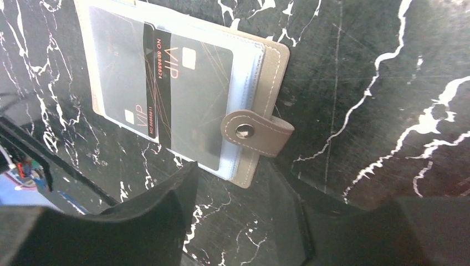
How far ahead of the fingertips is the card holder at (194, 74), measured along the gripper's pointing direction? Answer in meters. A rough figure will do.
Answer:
0.04
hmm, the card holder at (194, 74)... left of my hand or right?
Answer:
left
